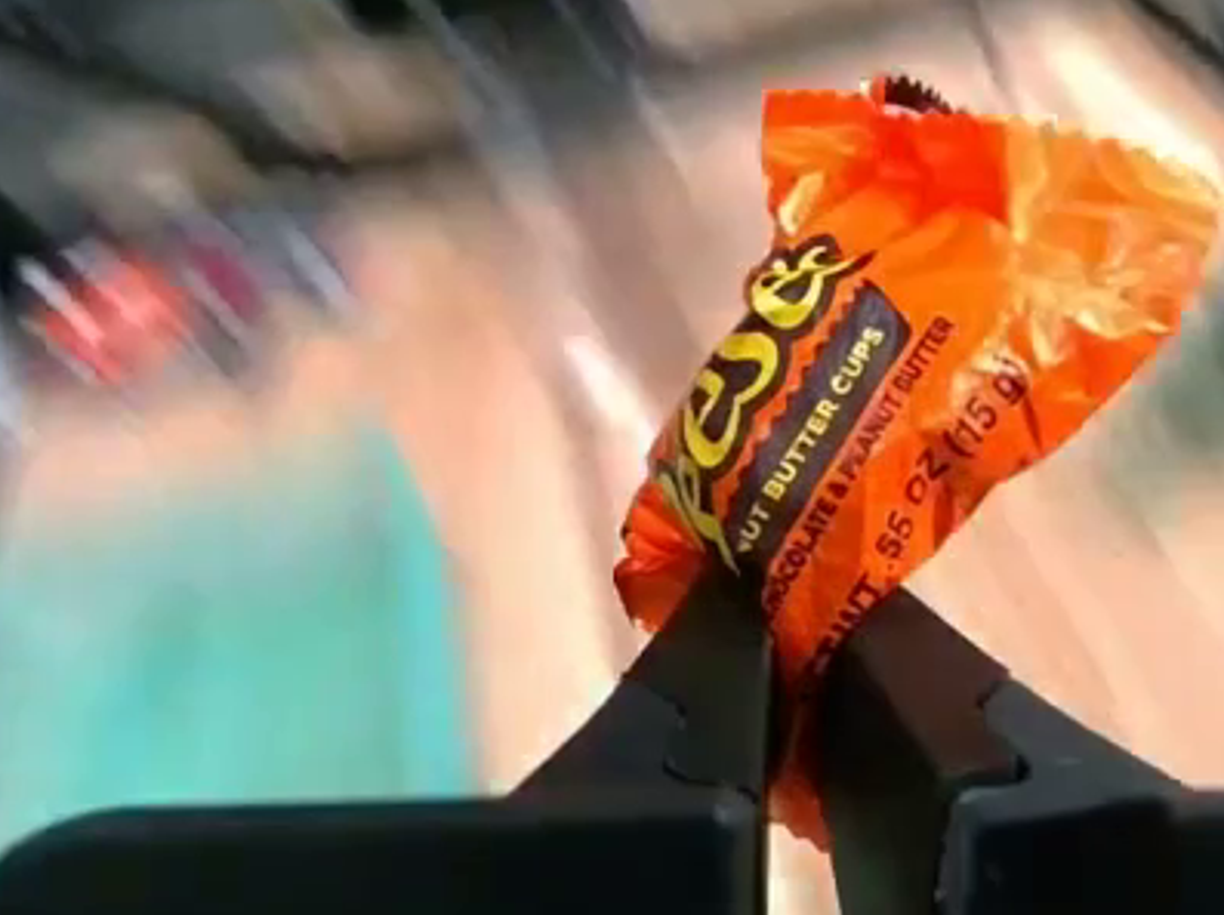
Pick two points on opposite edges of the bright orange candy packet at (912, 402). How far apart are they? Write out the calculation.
Real size ≈ 6.8 cm
Edge pixels: (776, 813), (1007, 120)
Size in pixels = √((1007 − 776)² + (813 − 120)²) = 730 px
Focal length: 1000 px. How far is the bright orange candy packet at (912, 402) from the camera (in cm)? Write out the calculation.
Depth = focal length × real size ÷ size in pixels = 1000 × 6.8 ÷ 730 = 9.3 cm
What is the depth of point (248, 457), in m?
0.506
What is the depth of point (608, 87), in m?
0.667
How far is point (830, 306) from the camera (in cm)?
9.2
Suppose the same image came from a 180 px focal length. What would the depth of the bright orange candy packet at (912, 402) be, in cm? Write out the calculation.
Depth = focal length × real size ÷ size in pixels = 180 × 6.8 ÷ 730 = 1.7 cm
